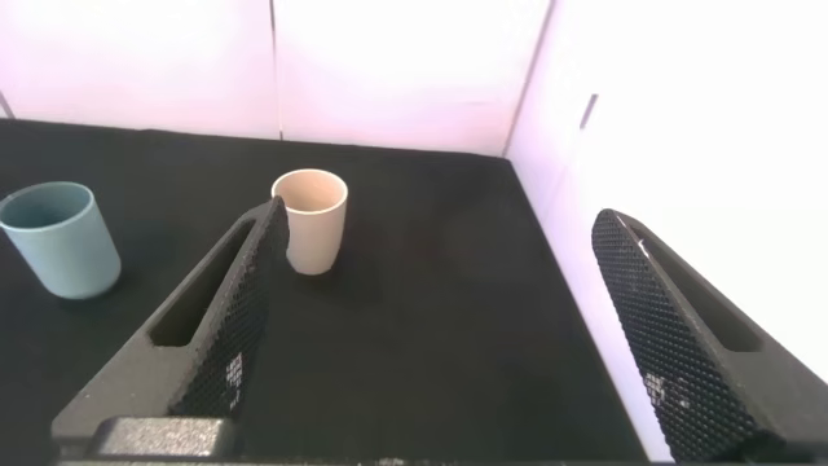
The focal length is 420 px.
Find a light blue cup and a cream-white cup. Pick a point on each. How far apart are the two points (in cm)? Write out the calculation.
Light blue cup: pixel (87, 269), depth ≈ 39.2 cm
Cream-white cup: pixel (312, 189), depth ≈ 47.9 cm
Difference in the image plane ≈ 21.1 cm
Depth difference = 47.9 − 39.2 = 8.7 cm
Straight-line distance = √(difference in the image plane² + depth difference²) = √(21.1² + 8.7²) = 22.8 cm
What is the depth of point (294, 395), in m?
0.371
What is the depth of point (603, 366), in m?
0.438
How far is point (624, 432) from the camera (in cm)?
38.4
